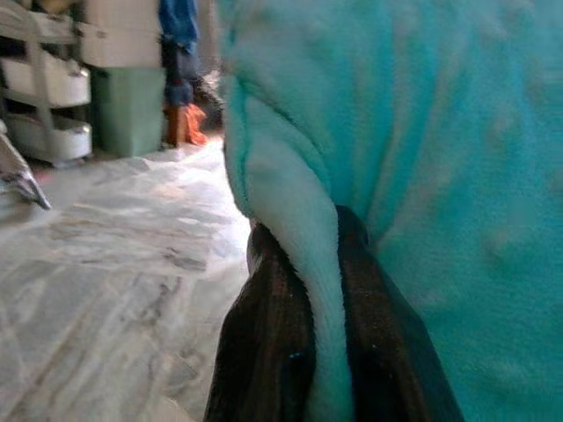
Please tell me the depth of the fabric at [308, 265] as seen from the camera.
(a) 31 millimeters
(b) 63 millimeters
(b)
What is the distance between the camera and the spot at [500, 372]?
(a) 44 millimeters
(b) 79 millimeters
(b)
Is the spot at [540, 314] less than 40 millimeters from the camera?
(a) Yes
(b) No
(b)
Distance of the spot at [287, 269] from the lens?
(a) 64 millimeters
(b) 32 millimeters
(a)
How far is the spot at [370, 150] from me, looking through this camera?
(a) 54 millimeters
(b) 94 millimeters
(b)
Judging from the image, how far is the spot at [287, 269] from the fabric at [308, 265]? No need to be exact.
4 millimeters
